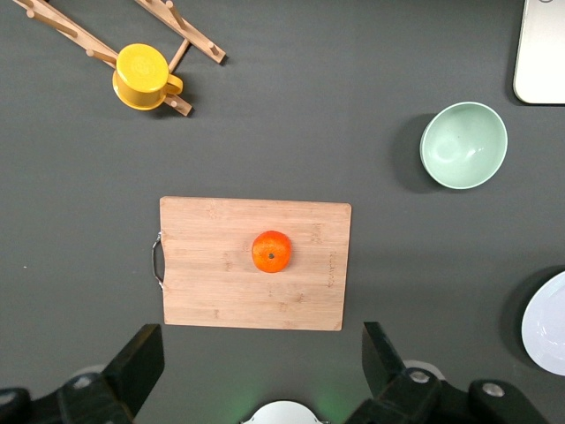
After a horizontal flip (left swapped with right), which half of the image would the plate @ (544,315) be in, left or right?
Left

Is it false that the orange @ (271,249) is smaller than the bamboo cutting board @ (214,287) in real life?
No

